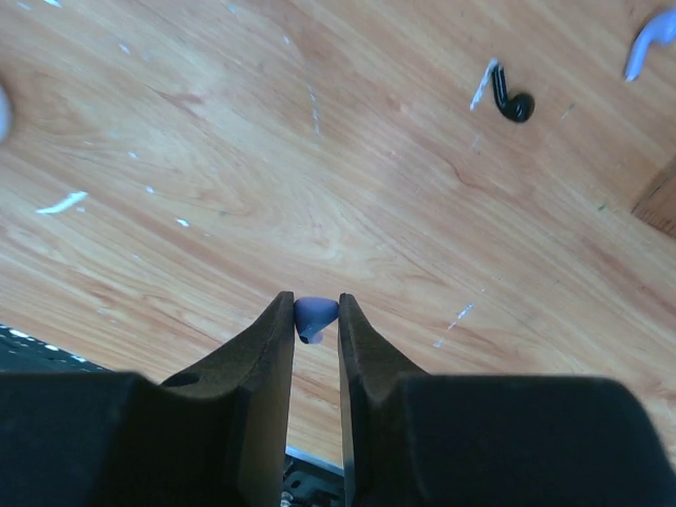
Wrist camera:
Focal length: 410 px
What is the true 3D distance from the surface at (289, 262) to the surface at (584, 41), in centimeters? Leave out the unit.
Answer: 20.0
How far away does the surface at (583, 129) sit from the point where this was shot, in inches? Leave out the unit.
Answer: 8.9
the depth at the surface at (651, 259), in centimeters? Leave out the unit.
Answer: 26.2
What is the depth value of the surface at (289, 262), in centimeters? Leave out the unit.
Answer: 26.1
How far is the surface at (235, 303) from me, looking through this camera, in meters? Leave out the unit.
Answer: 0.275
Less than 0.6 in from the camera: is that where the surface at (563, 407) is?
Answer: no
